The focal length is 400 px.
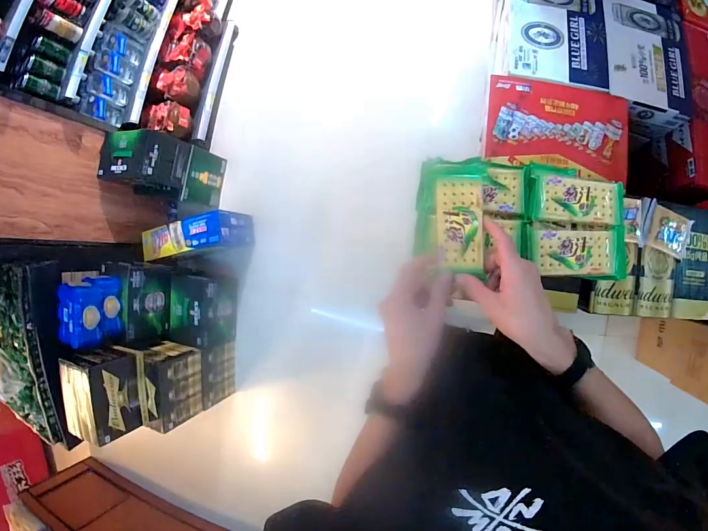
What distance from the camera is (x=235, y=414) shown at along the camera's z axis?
173.9 cm

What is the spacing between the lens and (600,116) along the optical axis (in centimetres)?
60.4

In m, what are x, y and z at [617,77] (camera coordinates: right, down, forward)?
(0.497, -0.372, 0.591)

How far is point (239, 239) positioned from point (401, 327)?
1.237 metres

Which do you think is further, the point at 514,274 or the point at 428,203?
the point at 428,203

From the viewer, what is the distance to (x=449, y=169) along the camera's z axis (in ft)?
1.552

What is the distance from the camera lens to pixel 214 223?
1.382 metres

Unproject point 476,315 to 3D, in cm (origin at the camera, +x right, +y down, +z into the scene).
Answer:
(13.3, 5.5, 42.1)

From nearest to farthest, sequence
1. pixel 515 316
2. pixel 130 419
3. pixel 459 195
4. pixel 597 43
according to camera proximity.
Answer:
1. pixel 515 316
2. pixel 459 195
3. pixel 597 43
4. pixel 130 419

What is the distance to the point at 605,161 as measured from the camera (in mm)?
611

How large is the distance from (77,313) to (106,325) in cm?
13.3

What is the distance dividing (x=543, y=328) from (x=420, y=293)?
144mm

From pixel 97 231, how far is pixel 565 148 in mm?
1576

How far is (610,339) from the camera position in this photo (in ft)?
4.068

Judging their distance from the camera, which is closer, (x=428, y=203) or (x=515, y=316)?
(x=515, y=316)

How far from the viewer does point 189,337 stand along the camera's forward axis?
4.673 ft

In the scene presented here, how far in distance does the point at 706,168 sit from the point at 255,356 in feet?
5.554

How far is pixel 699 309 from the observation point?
0.492 m

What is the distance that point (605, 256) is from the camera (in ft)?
1.403

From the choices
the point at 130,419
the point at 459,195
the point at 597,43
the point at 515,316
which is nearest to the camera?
the point at 515,316

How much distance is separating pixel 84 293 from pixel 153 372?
34.5 centimetres

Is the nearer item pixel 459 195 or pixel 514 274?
pixel 514 274

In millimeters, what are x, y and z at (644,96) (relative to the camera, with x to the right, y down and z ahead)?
(550, -334, 576)
